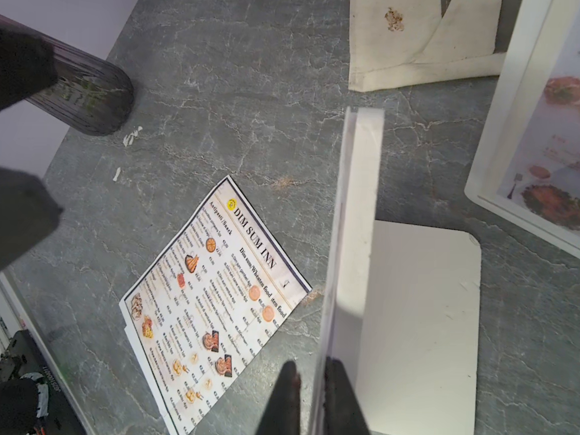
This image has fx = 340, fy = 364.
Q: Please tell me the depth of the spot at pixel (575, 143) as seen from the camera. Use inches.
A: 6.4 inches from the camera.
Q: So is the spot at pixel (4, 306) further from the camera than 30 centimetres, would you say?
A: yes
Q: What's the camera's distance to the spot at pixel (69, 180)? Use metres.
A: It's roughly 0.533 metres from the lens.
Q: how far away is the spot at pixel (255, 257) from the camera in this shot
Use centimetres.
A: The depth is 35.1 centimetres.
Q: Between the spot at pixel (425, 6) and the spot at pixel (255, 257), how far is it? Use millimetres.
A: About 285 millimetres apart.
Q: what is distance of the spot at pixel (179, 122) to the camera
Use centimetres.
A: It's roughly 44.1 centimetres from the lens.
